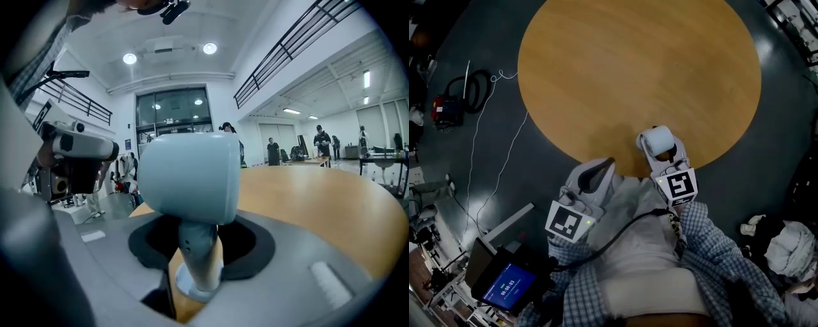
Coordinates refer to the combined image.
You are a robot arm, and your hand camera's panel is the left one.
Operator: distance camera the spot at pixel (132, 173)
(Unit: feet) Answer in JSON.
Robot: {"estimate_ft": 9.0}
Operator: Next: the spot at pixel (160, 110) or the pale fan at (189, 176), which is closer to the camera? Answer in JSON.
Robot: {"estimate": "pale fan at (189, 176)"}
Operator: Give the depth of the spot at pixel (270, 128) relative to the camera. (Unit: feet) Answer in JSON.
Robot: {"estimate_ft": 12.2}
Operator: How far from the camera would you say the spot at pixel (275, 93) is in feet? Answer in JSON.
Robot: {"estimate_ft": 5.6}
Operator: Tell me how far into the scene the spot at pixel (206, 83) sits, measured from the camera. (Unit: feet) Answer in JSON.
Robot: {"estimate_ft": 10.7}
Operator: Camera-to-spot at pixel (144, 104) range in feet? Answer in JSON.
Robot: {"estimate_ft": 10.5}
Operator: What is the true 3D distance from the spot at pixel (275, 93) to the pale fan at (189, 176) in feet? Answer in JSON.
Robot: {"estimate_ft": 9.4}
